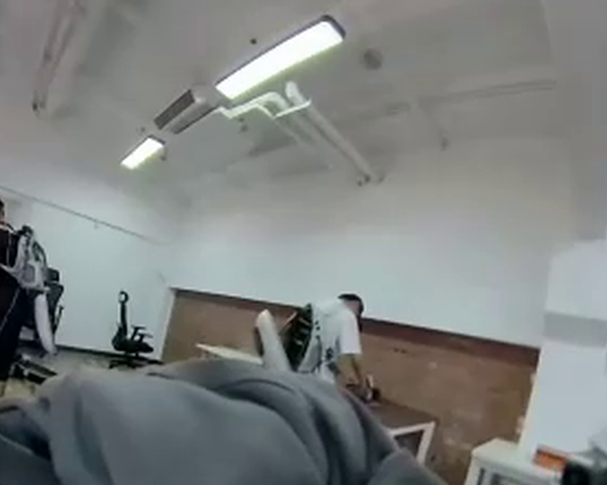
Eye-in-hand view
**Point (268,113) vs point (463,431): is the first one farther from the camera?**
yep

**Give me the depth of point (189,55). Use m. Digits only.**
3.26

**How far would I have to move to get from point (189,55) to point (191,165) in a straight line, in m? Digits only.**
1.83

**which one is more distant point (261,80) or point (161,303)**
point (161,303)

